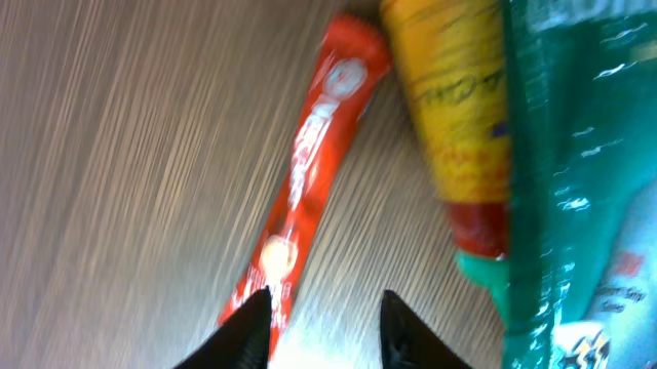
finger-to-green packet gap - 9.9cm.
